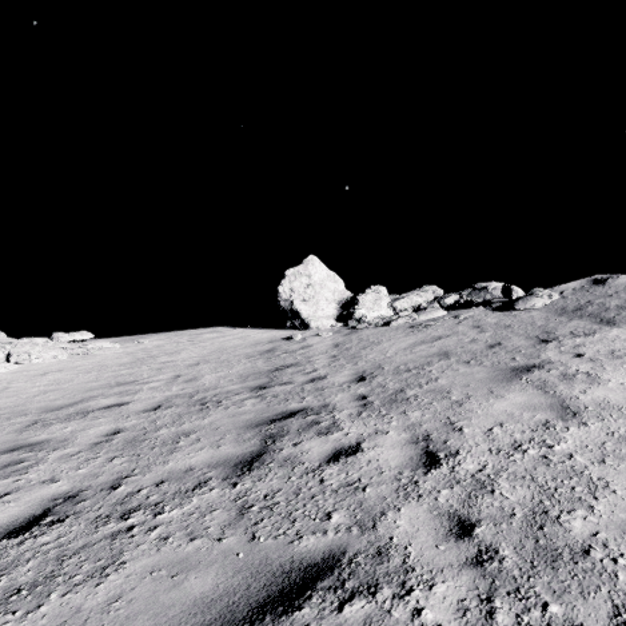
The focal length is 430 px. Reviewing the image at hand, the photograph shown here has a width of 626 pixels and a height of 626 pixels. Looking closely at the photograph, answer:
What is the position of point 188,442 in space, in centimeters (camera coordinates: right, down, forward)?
(-177, 189, 614)

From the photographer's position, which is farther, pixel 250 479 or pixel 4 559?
pixel 250 479

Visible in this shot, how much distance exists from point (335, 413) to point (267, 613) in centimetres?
421

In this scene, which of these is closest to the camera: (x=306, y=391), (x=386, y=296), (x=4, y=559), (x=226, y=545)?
(x=226, y=545)

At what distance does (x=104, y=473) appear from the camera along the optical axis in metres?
5.39

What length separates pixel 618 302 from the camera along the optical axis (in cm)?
1129

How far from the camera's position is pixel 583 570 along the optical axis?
8.21 feet

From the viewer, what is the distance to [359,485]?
13.7 feet

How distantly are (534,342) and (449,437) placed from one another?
17.2 ft

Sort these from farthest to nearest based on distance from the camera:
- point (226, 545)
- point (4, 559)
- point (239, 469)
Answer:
point (239, 469) > point (4, 559) > point (226, 545)

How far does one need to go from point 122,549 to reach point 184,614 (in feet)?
4.09

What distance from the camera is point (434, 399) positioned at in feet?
21.5

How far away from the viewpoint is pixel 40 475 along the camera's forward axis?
5463mm

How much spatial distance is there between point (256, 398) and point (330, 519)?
15.9 ft

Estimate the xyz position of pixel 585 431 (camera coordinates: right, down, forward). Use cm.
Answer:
(314, 138, 465)

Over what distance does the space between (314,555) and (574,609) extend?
5.51ft

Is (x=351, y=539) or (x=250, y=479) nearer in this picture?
(x=351, y=539)

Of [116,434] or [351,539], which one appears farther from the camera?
[116,434]

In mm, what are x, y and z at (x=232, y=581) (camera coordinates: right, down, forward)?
(-549, 1866, 2867)

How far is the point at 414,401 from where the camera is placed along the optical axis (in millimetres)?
6663

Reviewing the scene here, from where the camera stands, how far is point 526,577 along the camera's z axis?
2518 mm

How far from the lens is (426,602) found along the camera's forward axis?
2.41 meters

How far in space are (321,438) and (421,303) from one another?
11.9 m
